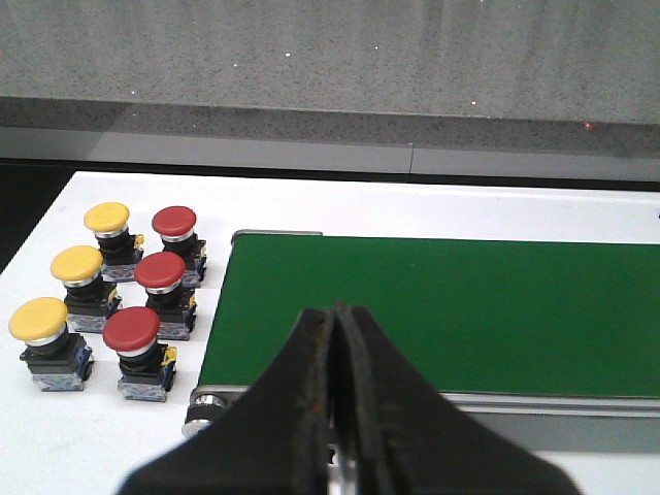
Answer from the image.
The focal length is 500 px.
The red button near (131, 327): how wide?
around 3.7 centimetres
